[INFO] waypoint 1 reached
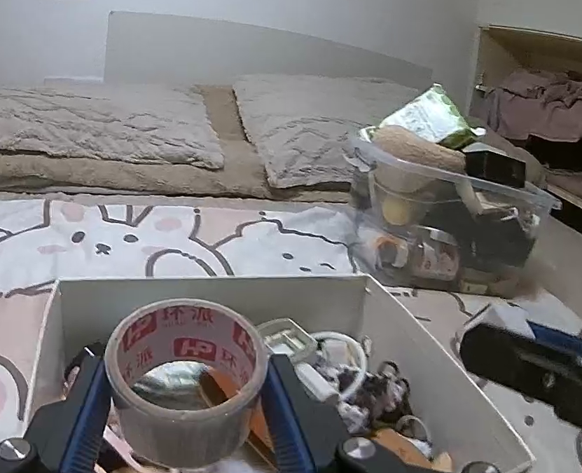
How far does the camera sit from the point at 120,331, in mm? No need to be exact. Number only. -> 110
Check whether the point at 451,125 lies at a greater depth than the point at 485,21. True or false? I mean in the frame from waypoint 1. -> False
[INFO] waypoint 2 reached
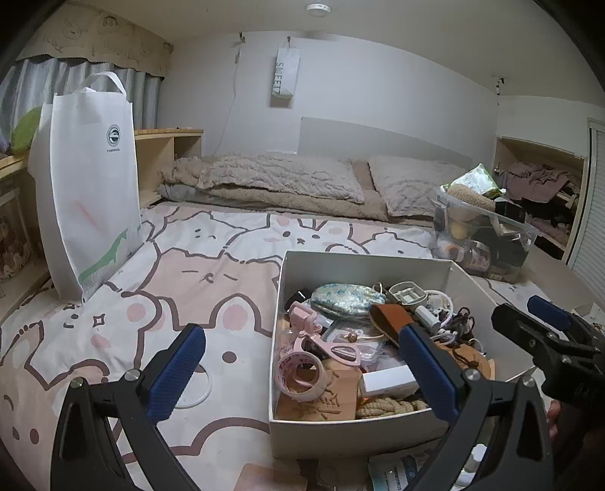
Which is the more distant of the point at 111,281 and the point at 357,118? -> point at 357,118
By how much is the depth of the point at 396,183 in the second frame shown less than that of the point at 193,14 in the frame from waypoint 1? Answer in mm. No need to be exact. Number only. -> 211
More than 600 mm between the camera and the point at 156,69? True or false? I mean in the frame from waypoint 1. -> True
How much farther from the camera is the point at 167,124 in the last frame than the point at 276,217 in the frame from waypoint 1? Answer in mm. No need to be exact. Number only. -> 247
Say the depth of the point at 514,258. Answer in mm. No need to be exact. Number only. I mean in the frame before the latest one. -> 720
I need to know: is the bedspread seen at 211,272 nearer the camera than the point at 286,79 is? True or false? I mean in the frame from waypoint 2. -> True
